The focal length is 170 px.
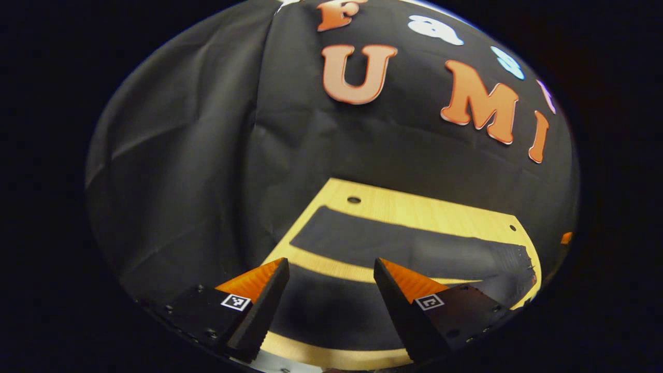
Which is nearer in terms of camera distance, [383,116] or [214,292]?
[214,292]

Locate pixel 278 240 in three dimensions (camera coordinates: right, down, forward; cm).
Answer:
(-33.2, 36.7, 97.1)

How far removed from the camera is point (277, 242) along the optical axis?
982 mm

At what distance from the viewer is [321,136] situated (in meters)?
0.695

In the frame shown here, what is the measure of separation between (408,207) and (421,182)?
0.148m

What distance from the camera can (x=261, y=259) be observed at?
3.100 ft

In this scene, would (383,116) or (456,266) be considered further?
(383,116)

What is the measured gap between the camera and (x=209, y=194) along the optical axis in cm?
52.0

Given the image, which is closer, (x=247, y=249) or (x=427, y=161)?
(x=427, y=161)

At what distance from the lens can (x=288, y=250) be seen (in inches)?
16.25

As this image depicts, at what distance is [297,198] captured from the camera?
2.883ft

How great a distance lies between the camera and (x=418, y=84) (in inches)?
16.47

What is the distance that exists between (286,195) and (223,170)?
378mm

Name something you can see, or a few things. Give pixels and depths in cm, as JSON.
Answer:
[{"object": "light wooden table", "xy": [414, 210], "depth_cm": 62.3}, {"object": "dark jeans", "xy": [409, 248], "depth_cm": 42.3}]

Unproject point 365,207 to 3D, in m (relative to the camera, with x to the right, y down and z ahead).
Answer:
(0.133, 0.083, 0.631)

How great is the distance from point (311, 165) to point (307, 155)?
5.8cm

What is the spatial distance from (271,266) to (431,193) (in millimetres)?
756

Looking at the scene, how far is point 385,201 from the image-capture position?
0.680 meters
